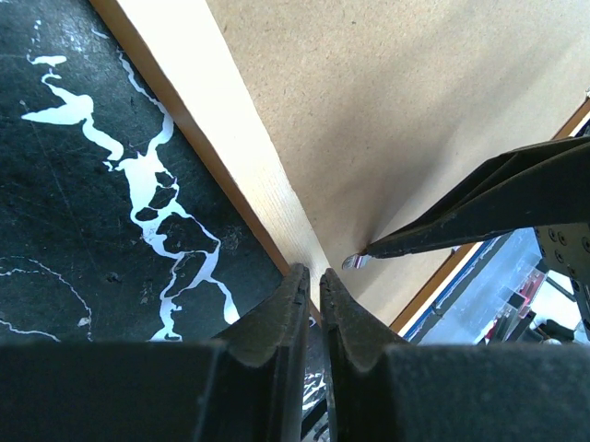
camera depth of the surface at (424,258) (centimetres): 27
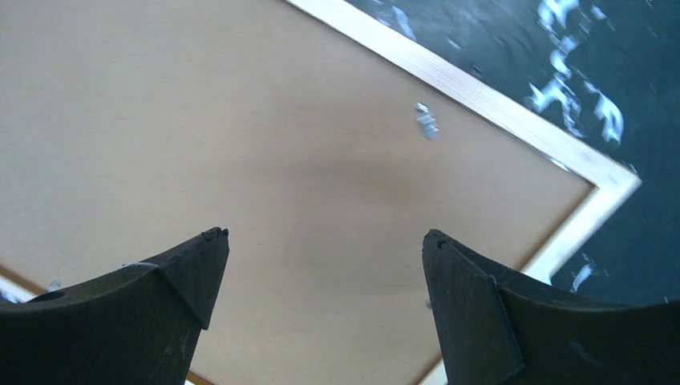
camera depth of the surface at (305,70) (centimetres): 21
